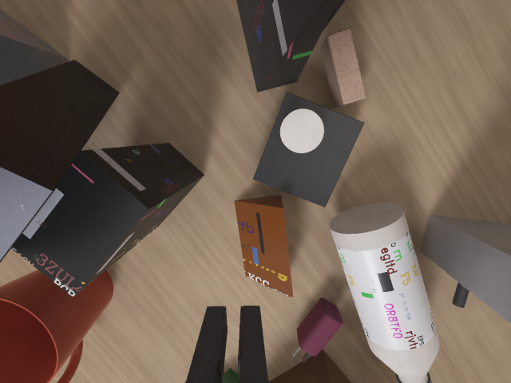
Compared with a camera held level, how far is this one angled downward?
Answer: 77°
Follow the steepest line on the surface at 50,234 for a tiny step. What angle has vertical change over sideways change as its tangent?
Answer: 0°
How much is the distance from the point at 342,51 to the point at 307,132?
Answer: 2.6in
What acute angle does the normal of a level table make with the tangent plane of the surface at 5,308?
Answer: 6°
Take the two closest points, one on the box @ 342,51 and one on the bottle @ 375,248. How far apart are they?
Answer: 3.7in
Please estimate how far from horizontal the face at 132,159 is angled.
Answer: 90°
